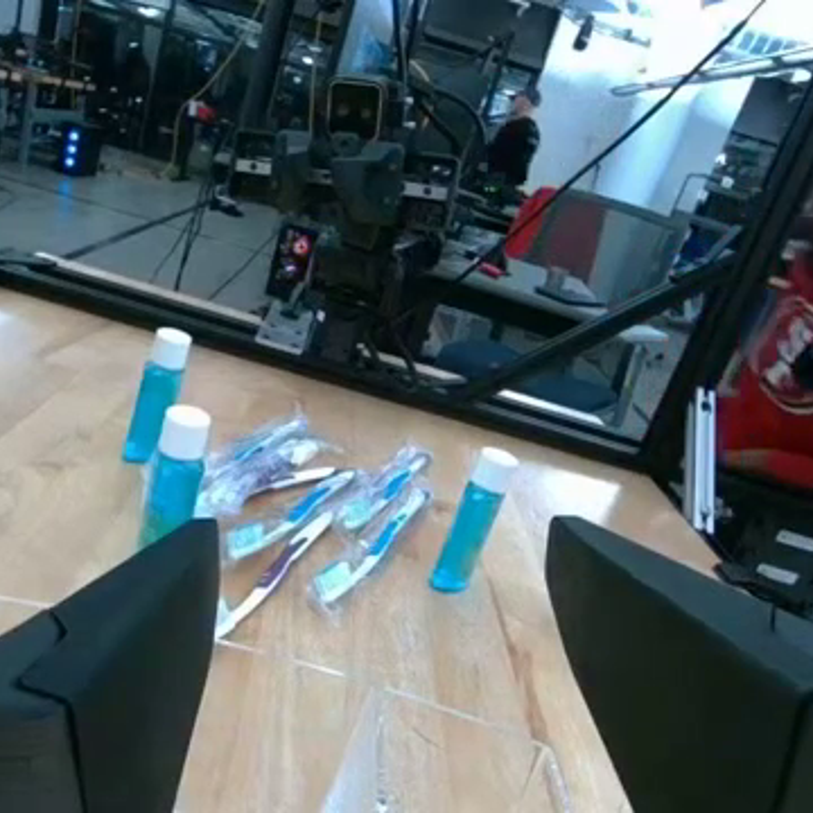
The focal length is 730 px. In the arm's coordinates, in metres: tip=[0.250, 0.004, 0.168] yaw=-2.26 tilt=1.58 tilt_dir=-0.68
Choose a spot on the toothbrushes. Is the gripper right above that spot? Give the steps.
Toothbrushes: at (324, 520)
Spot straight below the gripper: below the image
Gap right in the image ≈ 0.041 m
Gap up in the image ≈ 0.338 m
Image right, in the arm's axes = (cos(yaw), sin(yaw)) = (cos(-2.26), sin(-2.26)) = (-0.636, -0.772)
Image up, in the arm's axes = (-sin(yaw), cos(yaw)) = (0.772, -0.636)
Move = gap right × image right + gap up × image up = 0.041 × (-0.636, -0.772) + 0.338 × (0.772, -0.636) = (0.235, -0.247) m
New position = tip + move = (0.250, 0.004) + (0.235, -0.247) = (0.485, -0.243) m
Length of the move = √(0.235² + (-0.247)²) = 0.341 m
Lined up (within 0.02 m)? 0.341 ≥ 0.02, so no
